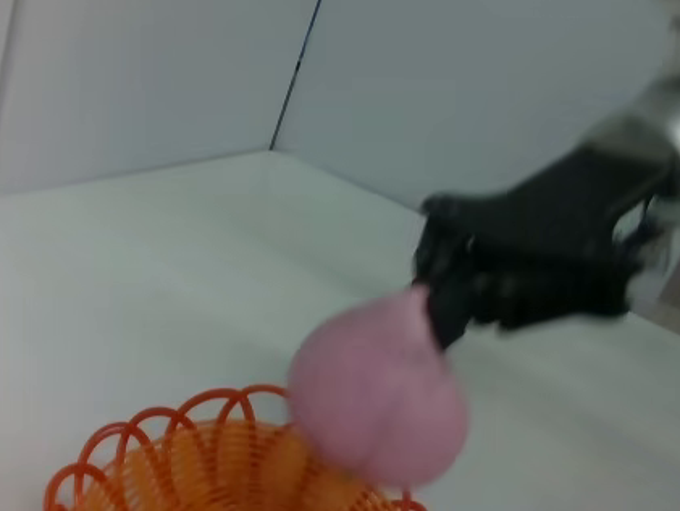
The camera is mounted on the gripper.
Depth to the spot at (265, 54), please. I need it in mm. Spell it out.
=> eight hundred sixty-two millimetres
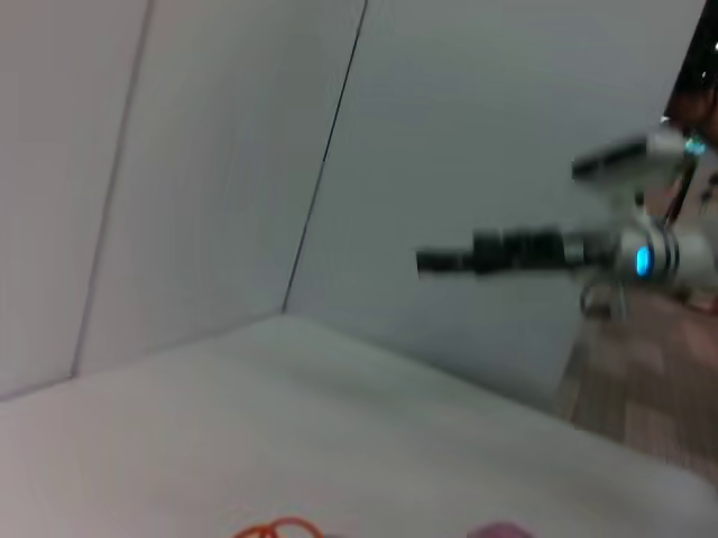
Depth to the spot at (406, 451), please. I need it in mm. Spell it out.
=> six hundred forty-eight millimetres
